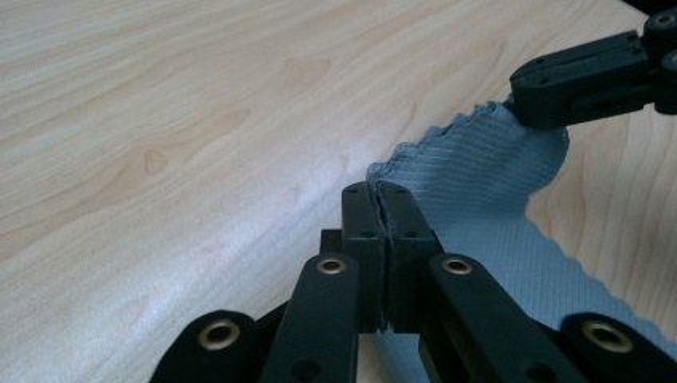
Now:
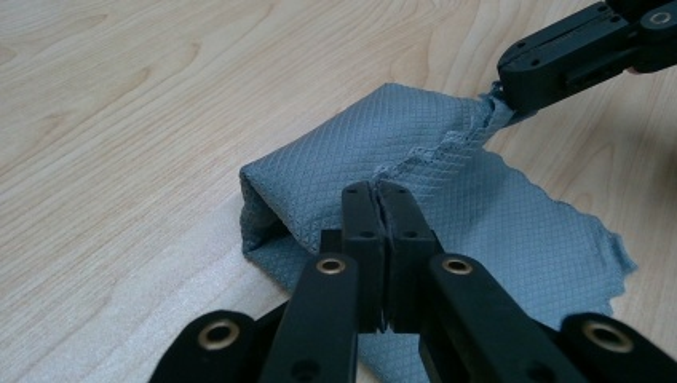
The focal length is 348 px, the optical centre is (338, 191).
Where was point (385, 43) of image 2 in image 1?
hidden
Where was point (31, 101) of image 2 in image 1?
[186, 226]
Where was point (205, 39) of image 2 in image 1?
[351, 149]
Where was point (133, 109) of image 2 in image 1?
[288, 245]
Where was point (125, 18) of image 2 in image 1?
[268, 115]
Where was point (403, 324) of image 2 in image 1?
on the gripper
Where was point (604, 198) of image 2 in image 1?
out of view
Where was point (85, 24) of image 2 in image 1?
[230, 122]
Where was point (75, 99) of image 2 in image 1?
[229, 227]
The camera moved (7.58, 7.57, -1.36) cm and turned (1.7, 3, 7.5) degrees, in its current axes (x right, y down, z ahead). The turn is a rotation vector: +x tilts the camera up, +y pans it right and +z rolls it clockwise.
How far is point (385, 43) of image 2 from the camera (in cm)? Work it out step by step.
Match in image 1: hidden, so can't triangulate
Depth ≈ 23.1 cm
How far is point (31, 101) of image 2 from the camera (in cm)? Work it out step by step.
Match in image 1: (186, 226)
Lens distortion: small
Corrected for the turn = (186, 226) rotated by (-1.7, -3, -7.5) degrees = (170, 259)
Shift in y = 259 − 101 = 158 px
Pixels from centre = 259 − 191 = 68 px
Depth = (focal length × move down − pixels from centre × move ahead) ÷ shift = (348 × 7.57 − 68 × (-1.36)) ÷ 158 = (2634.36 − (-92.48)) ÷ 158 = 2726.84 ÷ 158 = 17.3 cm
